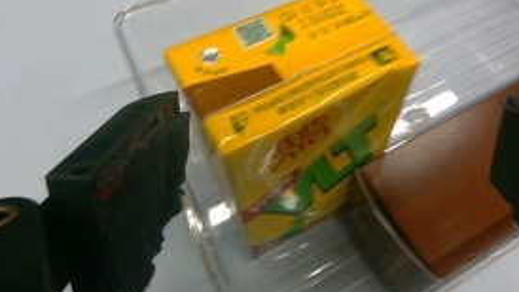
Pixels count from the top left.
<question>Is a right pan the correct fix for the flat brown box at <470, 146> being off-centre?
A. yes
B. no</question>
<answer>A</answer>
<question>Someone sharing the camera's viewpoint is told to glance toward the flat brown box at <470, 146>. With 12 o'clock straight ahead, should they glance nearer 9 o'clock or 3 o'clock?
A. 3 o'clock
B. 9 o'clock</question>
<answer>A</answer>
